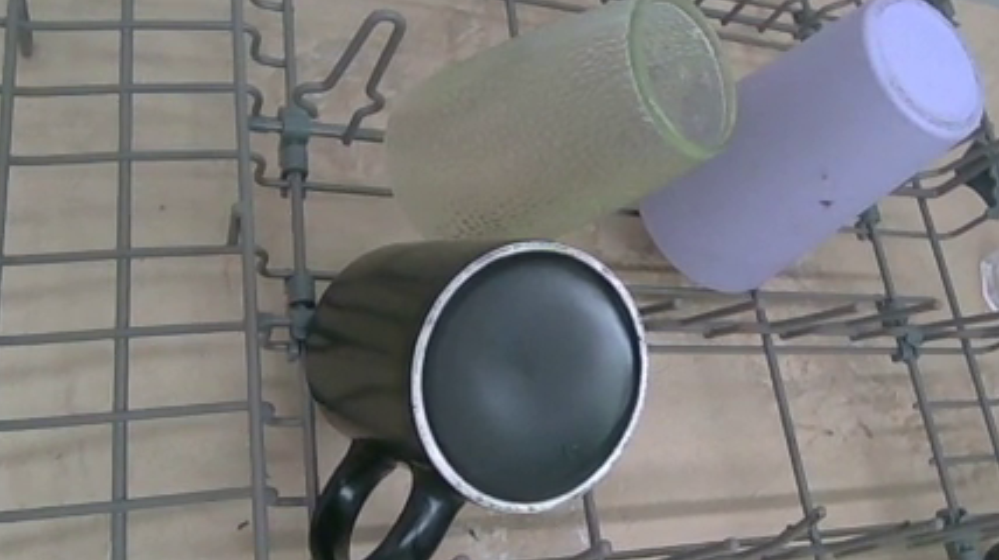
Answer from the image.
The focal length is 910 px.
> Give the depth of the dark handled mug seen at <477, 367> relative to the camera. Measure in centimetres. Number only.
25.8
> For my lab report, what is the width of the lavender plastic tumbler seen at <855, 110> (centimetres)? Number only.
6.8
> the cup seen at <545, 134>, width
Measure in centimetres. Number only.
6.8
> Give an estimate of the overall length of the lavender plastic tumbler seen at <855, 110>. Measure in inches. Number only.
5.6
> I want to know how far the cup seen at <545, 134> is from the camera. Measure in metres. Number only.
0.303
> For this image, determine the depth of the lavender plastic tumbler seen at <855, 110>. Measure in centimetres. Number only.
32.3
